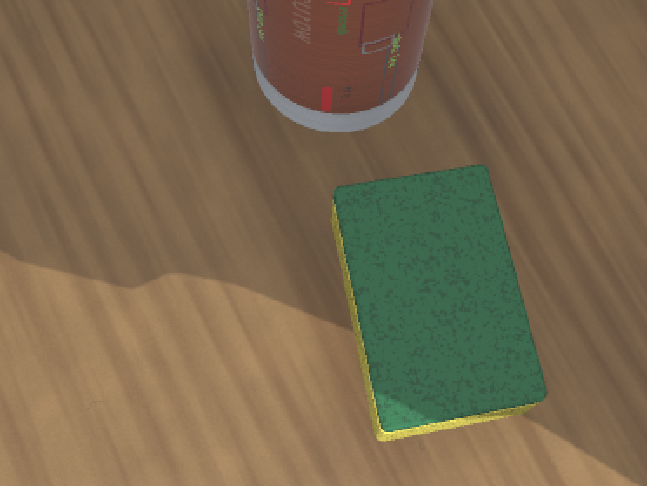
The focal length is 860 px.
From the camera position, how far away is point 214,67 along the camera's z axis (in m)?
0.354

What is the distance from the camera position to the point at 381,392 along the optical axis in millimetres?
279

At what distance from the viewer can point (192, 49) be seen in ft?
1.171

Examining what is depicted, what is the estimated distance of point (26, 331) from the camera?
1.029 feet

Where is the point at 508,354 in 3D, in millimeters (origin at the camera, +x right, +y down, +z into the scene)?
(63, 38, 284)

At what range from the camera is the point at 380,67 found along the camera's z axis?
306 millimetres

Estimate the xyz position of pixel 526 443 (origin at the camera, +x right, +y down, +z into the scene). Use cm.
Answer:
(7.3, 7.2, 30.2)

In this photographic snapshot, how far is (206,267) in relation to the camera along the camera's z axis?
32.4 centimetres

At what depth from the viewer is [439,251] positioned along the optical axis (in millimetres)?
297

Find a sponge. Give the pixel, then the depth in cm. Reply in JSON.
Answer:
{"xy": [435, 302], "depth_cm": 29.0}

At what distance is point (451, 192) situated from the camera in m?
0.305
